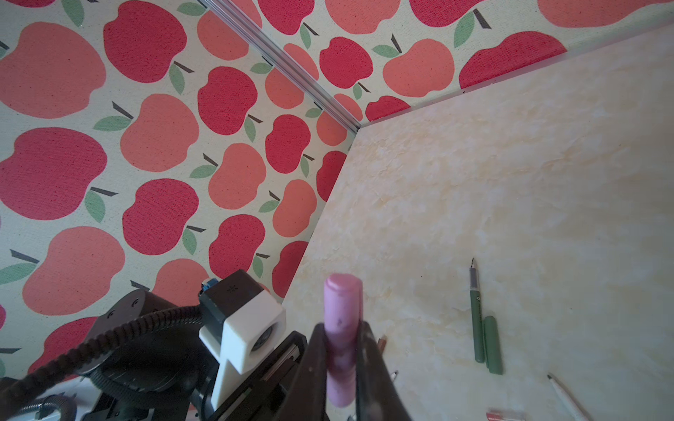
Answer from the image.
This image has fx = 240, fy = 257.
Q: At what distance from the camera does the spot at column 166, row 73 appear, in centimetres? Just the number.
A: 59.5
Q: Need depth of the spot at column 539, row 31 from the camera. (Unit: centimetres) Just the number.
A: 39.9
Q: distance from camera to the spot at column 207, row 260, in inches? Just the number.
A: 26.1
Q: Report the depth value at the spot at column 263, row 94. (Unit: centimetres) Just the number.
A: 73.1
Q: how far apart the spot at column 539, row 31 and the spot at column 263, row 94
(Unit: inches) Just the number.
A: 26.2
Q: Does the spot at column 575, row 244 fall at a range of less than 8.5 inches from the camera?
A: nope
